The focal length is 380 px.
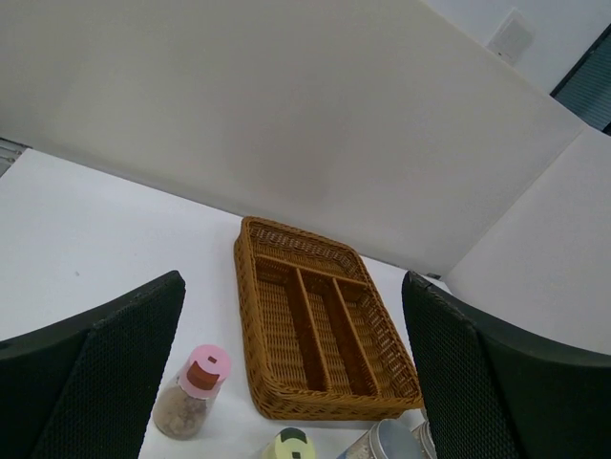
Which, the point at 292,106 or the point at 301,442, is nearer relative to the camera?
the point at 301,442

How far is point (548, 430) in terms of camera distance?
0.196ft

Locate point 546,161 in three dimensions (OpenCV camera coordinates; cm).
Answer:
(63.8, -19.0, 98.3)

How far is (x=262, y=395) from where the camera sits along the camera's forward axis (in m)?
0.489

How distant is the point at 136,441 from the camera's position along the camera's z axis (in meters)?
0.108

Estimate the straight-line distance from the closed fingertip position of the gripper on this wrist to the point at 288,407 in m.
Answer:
0.403

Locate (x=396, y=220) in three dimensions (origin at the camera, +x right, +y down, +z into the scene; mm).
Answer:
(246, -34, 1013)

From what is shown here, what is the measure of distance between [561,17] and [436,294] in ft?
3.595

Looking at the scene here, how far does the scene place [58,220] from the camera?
1.910ft

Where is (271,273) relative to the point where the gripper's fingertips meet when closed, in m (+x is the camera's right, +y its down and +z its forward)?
(-0.057, 0.058, 0.552)

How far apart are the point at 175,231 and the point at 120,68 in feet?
0.998

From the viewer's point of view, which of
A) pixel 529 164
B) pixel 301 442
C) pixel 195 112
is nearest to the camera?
pixel 301 442

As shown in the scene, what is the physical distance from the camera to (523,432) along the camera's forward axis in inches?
2.58

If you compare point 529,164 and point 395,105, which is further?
point 529,164

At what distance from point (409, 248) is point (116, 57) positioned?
2.774 feet

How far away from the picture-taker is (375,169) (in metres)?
0.896

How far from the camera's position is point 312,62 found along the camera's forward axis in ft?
2.345

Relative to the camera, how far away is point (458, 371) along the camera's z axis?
0.292 ft

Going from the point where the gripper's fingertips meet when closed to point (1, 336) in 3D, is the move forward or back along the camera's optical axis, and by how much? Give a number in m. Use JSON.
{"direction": "forward", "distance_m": 0.266}

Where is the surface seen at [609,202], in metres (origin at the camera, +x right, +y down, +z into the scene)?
(0.698, -0.071, 0.852)

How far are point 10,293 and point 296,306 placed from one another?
41.1 cm

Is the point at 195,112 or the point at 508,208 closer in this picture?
the point at 195,112

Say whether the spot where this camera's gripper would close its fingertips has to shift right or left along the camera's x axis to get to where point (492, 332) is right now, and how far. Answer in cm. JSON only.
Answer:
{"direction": "right", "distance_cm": 4.8}

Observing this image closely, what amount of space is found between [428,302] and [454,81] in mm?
813

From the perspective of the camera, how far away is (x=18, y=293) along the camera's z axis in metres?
0.461

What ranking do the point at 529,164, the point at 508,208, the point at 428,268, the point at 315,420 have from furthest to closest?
the point at 428,268 > the point at 508,208 > the point at 529,164 > the point at 315,420

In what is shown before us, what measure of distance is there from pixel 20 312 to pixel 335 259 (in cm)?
59.4
